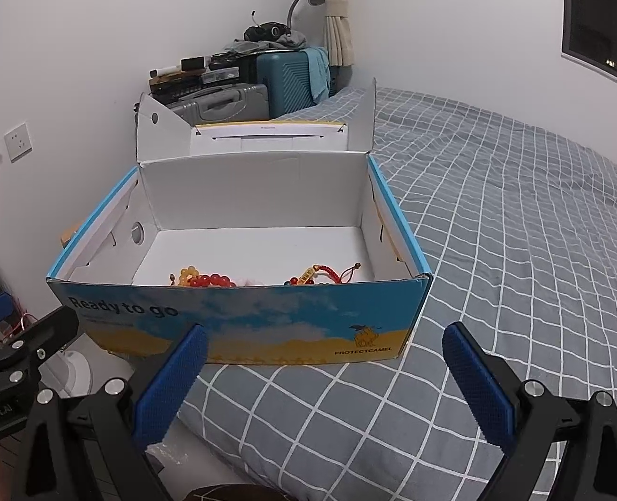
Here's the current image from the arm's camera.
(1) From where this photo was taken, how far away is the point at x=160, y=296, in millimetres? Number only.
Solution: 196
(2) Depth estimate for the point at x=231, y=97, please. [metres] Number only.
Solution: 0.856
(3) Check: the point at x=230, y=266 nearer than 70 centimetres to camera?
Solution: Yep
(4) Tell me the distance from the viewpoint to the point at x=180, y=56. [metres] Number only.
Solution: 0.839
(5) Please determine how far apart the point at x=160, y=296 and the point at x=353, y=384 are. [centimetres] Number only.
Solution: 18.1
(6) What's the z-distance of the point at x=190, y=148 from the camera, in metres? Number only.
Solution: 0.576
